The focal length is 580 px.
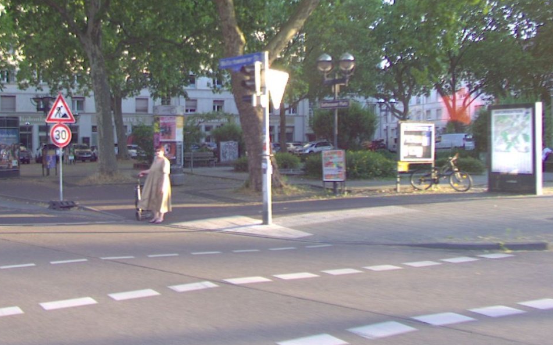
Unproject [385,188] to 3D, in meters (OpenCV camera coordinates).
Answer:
(3.19, 0.45, 18.52)

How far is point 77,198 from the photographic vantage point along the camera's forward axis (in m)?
16.5

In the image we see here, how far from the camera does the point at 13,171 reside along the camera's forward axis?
24315 millimetres

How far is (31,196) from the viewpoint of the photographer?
17518mm

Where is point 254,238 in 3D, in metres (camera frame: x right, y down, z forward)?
(-0.42, 1.15, 10.61)

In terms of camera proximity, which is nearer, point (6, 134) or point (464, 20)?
point (464, 20)

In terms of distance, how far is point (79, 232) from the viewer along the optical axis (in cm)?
1055

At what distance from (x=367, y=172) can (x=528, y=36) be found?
46.0 m

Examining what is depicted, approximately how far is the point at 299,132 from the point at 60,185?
58.8 meters

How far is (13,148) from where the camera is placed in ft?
79.5

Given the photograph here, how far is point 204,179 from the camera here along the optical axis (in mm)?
23710

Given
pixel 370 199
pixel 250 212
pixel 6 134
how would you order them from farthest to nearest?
pixel 6 134
pixel 370 199
pixel 250 212

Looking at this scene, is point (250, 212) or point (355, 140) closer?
point (250, 212)

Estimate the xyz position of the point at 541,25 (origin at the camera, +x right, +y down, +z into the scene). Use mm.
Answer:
(22562, -12500, 54787)

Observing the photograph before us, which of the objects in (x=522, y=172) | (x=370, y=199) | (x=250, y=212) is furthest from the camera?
(x=522, y=172)

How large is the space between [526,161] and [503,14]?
4719 centimetres

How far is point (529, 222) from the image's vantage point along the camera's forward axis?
12005mm

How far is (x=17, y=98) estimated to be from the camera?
57.7 m

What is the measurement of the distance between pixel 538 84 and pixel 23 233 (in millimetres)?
56462

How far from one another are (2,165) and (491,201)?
19.1 m

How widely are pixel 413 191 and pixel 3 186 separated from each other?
15123 millimetres

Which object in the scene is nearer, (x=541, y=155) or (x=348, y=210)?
(x=348, y=210)

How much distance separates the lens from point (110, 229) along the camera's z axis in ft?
37.4
